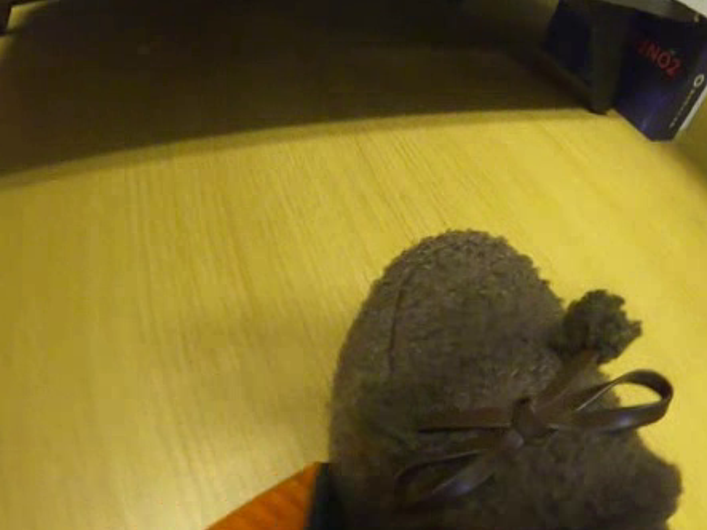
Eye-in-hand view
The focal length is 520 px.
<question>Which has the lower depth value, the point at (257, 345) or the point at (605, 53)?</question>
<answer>The point at (257, 345) sits closer.</answer>
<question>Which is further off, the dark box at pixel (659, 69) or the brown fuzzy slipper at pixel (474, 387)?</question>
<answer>I think the dark box.</answer>
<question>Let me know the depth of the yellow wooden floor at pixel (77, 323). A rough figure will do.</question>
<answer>The camera is 189 mm from the yellow wooden floor at pixel (77, 323).</answer>
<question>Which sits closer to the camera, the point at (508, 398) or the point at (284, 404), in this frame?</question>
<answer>Pretty sure it's the point at (508, 398).</answer>
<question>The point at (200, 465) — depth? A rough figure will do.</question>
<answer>Approximately 160 mm.</answer>
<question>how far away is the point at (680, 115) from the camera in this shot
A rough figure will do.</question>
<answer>Roughly 330 mm from the viewpoint.</answer>
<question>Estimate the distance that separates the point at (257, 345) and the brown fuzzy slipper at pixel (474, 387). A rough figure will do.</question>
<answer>About 102 mm.</answer>
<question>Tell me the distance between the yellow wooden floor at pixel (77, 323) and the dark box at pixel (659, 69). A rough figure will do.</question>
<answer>roughly 421 mm</answer>
